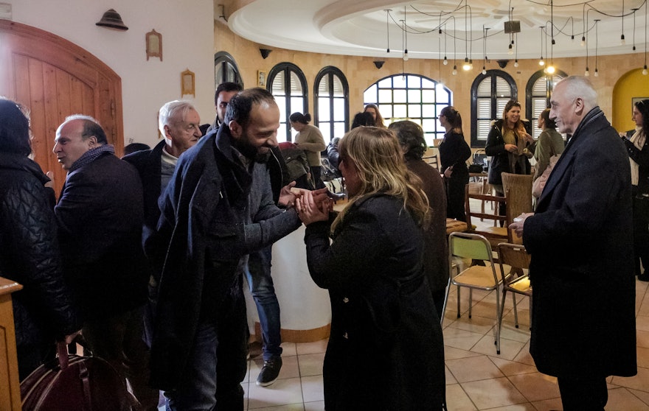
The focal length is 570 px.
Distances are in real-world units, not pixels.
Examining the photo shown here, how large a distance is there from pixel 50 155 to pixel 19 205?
333 cm

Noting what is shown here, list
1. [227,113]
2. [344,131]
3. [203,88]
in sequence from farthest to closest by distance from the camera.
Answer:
[344,131] > [203,88] > [227,113]

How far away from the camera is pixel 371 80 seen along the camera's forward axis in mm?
14188

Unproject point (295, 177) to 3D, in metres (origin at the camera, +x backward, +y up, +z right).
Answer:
(-3.24, 0.16, -0.17)

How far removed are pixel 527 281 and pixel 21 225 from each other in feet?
10.5

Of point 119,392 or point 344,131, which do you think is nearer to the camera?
point 119,392

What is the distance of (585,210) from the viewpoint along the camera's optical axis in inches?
86.1

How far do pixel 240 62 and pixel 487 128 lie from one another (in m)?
7.65

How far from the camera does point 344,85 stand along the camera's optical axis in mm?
13750

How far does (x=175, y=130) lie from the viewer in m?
2.76

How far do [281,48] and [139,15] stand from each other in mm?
6697

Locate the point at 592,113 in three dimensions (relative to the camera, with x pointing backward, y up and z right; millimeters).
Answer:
(-2348, 384, 1114)

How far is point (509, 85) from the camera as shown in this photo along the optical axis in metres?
15.1

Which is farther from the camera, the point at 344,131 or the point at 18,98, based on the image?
the point at 344,131

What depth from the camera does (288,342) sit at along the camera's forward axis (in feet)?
13.0

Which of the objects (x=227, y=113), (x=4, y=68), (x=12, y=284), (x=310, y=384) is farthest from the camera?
(x=4, y=68)

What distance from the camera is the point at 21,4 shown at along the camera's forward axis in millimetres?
4680

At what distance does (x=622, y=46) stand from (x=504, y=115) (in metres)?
9.85

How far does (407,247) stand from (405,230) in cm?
6

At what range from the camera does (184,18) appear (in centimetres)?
583

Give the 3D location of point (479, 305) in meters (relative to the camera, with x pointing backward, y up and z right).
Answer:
(-4.80, -0.85, 1.32)

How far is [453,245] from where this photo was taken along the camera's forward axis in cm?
395

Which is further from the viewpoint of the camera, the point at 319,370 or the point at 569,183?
the point at 319,370
